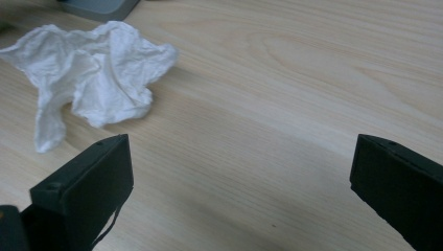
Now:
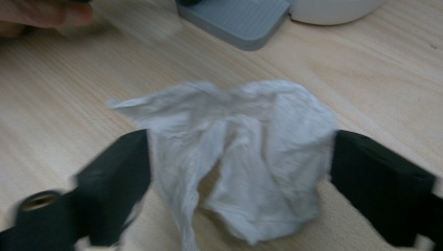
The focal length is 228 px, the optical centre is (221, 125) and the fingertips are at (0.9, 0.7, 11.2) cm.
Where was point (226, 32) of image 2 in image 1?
[92, 12]
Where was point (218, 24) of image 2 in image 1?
[85, 7]
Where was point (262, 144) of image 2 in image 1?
[110, 68]
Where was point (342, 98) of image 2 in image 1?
[178, 38]
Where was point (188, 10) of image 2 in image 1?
[64, 4]
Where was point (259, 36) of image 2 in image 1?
[114, 9]
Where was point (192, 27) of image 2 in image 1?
[74, 17]
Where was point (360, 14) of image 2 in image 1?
out of view
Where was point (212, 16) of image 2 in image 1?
[80, 3]
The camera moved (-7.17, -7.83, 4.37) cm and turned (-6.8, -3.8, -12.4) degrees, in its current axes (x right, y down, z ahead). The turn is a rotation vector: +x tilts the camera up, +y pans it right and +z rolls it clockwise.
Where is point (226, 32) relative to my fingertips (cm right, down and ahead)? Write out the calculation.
Match in image 1: (92, 12)
Lens distortion: small
Corrected for the turn = (92, 12) rotated by (6.8, 3.8, 12.4) degrees = (133, -45)
Disparity in x = 133 - 226 = -93 px
Pixels from centre = 133 - 221 = -88 px
Depth = (focal length × move right - pixels from centre × move ahead) / disparity = (228 × (-7.17) - (-88) × 4.37) / (-93) = (-1634.76 - (-384.56)) / (-93) = -1250.2 / (-93) = 13.4 cm
Right of the camera = (x - centre x) × depth / focal length = (226 - 221) × 13.4 / 228 = 0.3 cm
Down from the camera = (y - centre y) × depth / focal length = (32 - 125) × 13.4 / 228 = -5.5 cm
Offset = (right, down, depth) - fingertips = (0.3, -5.5, 13.4) - (0.9, 0.7, 11.2) = (-0.6, -6.2, 2.2) cm
If I closed now, would that point be between the fingertips? no
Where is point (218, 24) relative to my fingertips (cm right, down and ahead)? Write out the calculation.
Match in image 1: (85, 7)
Lens distortion: small
Corrected for the turn = (85, 7) rotated by (6.8, 3.8, 12.4) degrees = (127, -52)
Disparity in x = 127 - 218 = -91 px
Pixels from centre = 127 - 221 = -94 px
Depth = (focal length × move right - pixels from centre × move ahead) / disparity = (228 × (-7.17) - (-94) × 4.37) / (-91) = (-1634.76 - (-410.78)) / (-91) = -1223.98 / (-91) = 13.5 cm
Right of the camera = (x - centre x) × depth / focal length = (218 - 221) × 13.5 / 228 = -0.2 cm
Down from the camera = (y - centre y) × depth / focal length = (24 - 125) × 13.5 / 228 = -6.0 cm
Offset = (right, down, depth) - fingertips = (-0.2, -6.0, 13.5) - (0.9, 0.7, 11.2) = (-1.1, -6.7, 2.3) cm
If I closed now, would that point be between the fingertips? no
